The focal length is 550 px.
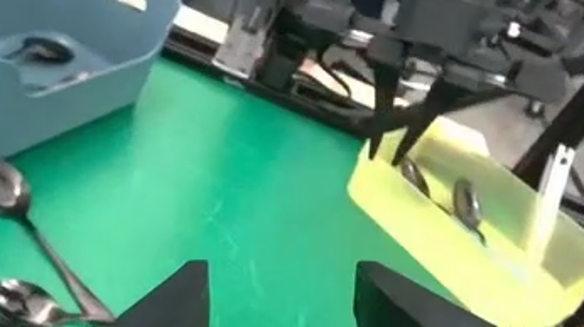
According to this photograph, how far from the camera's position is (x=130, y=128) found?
0.55m

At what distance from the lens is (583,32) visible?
3.83 metres

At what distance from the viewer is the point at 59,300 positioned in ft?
1.21

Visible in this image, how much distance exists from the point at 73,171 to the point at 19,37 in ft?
0.69

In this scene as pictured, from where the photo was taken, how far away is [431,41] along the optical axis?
0.38 metres

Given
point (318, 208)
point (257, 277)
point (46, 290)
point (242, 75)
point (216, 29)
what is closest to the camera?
point (46, 290)

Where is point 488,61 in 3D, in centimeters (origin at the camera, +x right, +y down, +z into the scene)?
(13.2, -6.9, 39.0)

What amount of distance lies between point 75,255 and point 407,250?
13.39 inches

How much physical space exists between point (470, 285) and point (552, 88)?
0.744 ft

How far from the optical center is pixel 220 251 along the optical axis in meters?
0.47

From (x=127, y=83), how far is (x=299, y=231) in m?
0.22

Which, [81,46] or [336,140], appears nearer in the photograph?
[81,46]

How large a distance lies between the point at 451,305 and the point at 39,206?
41.0cm

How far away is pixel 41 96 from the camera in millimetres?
418

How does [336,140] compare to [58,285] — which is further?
[336,140]

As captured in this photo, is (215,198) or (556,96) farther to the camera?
(215,198)

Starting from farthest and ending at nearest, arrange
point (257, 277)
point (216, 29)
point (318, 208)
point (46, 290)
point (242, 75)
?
1. point (216, 29)
2. point (242, 75)
3. point (318, 208)
4. point (257, 277)
5. point (46, 290)

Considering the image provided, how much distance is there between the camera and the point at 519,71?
0.39m

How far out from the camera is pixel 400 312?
0.08m

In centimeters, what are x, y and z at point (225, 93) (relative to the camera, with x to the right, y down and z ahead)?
(-8.5, -8.7, 68.5)

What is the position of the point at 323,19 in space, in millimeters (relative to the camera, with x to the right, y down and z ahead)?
(33, -162, 631)

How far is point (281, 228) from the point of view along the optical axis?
0.53 metres

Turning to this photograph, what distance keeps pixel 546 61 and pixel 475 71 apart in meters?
0.05
